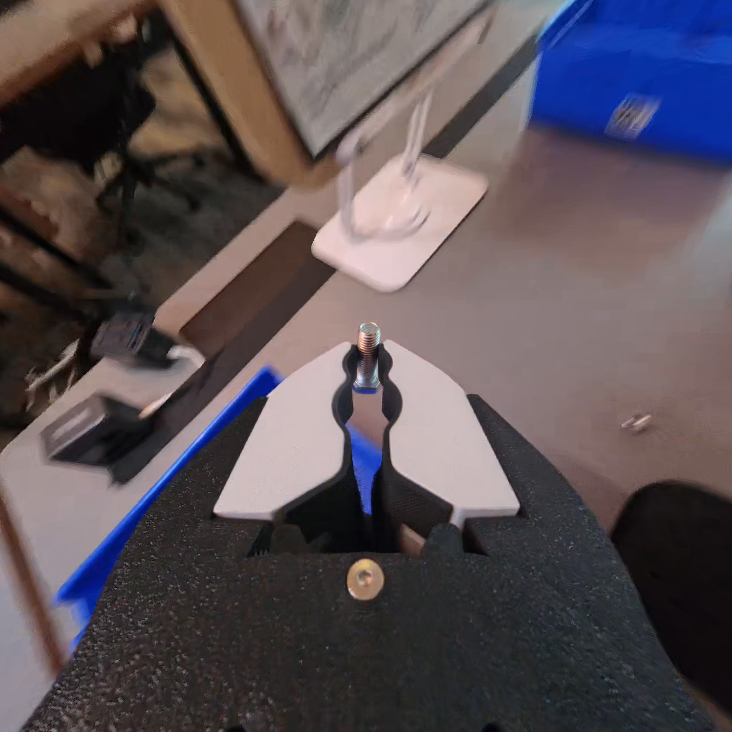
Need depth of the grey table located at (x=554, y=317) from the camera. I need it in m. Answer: 0.340 meters
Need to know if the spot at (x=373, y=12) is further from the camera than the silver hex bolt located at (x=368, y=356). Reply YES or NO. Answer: YES
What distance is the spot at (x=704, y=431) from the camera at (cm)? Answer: 26.9 centimeters
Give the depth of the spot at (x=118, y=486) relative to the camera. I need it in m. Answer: 0.352 meters
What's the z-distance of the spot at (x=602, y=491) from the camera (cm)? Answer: 26.5 centimeters
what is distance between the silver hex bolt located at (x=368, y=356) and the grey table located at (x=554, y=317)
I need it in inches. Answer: 11.7 inches
